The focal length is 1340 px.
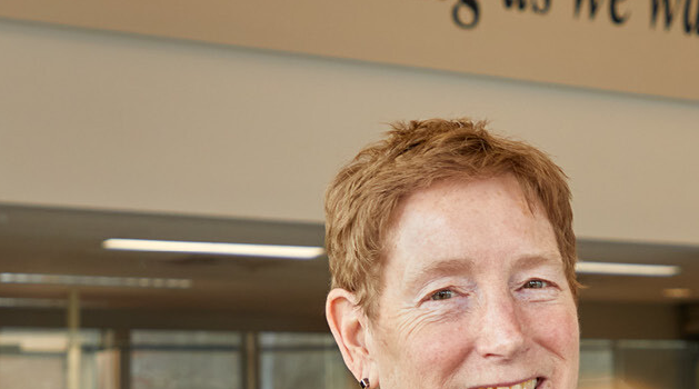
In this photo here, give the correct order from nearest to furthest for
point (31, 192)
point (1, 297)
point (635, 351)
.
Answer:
point (31, 192)
point (1, 297)
point (635, 351)

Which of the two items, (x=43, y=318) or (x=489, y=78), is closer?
(x=489, y=78)

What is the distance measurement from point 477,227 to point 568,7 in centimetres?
488

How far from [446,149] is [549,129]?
15.8 ft

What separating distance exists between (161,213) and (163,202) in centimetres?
6

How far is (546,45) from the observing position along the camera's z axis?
6004mm

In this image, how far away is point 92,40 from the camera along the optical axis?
5.18 m

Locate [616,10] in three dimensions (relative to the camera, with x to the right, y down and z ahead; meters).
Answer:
(1.23, -0.85, 6.17)

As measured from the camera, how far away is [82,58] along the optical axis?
203 inches

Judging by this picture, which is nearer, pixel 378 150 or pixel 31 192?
pixel 378 150

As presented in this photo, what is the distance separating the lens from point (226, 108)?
5.40 meters

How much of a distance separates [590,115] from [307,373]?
327 centimetres

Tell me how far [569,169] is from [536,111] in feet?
1.04

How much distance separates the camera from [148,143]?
525cm

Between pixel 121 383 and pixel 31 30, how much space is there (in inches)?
134

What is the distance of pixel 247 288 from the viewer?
7821mm

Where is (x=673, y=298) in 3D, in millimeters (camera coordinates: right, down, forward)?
(2566, 817, 10425)

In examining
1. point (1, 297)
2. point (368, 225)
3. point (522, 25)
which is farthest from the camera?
point (1, 297)

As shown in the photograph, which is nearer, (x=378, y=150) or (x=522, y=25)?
(x=378, y=150)

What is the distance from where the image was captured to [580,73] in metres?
6.09

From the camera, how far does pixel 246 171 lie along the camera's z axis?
5.43m

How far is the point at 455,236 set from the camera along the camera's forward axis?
131 centimetres

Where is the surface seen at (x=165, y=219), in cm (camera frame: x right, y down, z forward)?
(-74, 10, 544)
